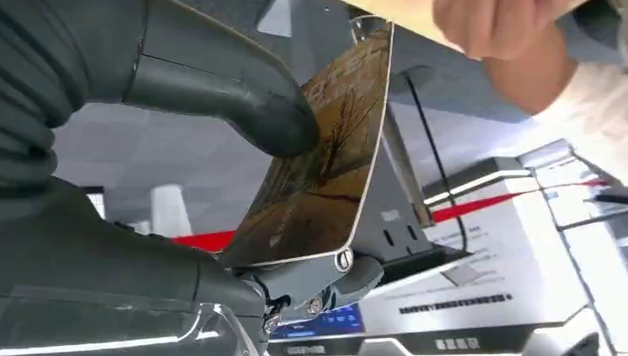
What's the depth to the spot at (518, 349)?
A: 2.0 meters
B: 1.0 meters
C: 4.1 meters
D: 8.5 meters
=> C
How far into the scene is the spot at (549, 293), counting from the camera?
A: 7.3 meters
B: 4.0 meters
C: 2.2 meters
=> B
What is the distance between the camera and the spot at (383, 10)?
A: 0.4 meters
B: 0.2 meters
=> A
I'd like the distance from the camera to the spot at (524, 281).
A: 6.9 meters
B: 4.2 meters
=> B
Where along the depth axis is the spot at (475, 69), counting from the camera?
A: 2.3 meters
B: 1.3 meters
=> A
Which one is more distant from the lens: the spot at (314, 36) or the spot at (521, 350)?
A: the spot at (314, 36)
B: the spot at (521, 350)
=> B
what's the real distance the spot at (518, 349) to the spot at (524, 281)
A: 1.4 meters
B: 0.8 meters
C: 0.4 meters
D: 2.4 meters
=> B
